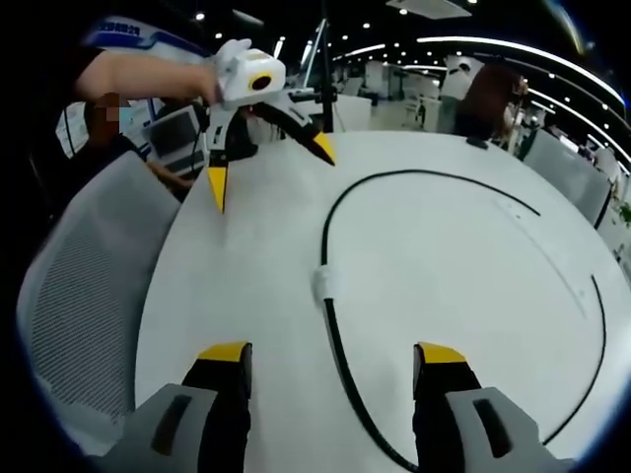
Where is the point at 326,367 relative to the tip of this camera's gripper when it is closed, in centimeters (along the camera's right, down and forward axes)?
(-0.1, 3.1, 1.4)

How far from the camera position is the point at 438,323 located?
0.156 metres

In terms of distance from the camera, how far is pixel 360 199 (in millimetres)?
300

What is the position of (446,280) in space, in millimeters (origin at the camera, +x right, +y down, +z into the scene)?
(127, 36, 189)

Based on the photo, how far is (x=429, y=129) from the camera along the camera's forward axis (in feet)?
10.456

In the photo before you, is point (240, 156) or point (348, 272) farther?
point (240, 156)

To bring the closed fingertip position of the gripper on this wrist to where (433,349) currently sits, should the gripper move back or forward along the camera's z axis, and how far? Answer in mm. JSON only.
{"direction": "back", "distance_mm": 38}

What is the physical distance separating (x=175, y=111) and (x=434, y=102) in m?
3.901

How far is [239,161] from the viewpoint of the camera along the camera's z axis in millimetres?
466

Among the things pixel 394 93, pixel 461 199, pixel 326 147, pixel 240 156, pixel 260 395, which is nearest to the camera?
pixel 260 395

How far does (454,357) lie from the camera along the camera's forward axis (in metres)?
0.077

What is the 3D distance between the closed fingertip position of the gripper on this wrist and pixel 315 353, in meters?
0.035

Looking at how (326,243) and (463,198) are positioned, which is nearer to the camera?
(326,243)

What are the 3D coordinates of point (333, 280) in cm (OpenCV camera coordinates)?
(1.0, 3.3, 19.6)

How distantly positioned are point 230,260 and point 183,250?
0.086 metres

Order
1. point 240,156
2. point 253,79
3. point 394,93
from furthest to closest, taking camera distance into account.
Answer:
1. point 394,93
2. point 240,156
3. point 253,79

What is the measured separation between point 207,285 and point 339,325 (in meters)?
0.145

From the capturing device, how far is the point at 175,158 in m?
1.273

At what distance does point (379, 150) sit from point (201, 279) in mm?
466

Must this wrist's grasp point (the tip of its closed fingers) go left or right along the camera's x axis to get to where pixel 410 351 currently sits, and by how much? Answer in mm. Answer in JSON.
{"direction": "right", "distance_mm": 66}

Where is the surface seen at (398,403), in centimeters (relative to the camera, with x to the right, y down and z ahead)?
(5.5, 11.5, 11.3)

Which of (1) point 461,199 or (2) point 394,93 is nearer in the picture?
(1) point 461,199

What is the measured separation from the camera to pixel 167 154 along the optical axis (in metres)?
1.209

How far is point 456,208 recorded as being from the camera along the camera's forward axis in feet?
0.922

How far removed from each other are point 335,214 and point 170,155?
172.6cm

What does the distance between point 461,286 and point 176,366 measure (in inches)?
11.42

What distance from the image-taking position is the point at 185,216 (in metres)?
0.303
